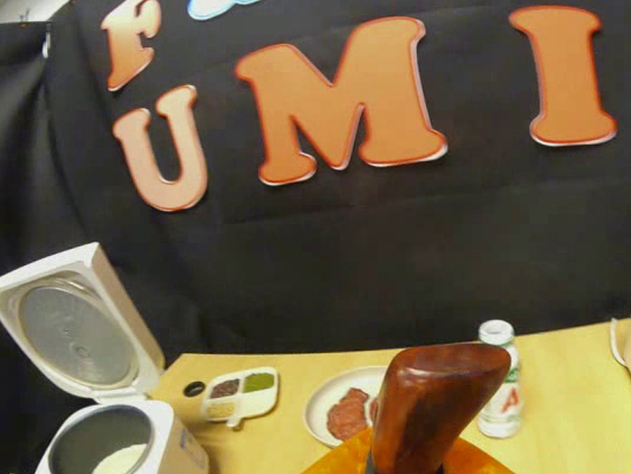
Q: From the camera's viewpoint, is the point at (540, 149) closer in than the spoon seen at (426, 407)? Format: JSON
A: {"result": false}
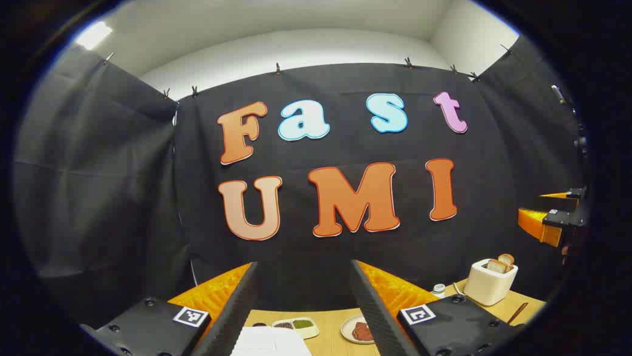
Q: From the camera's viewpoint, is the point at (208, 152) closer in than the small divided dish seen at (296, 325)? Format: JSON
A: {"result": false}
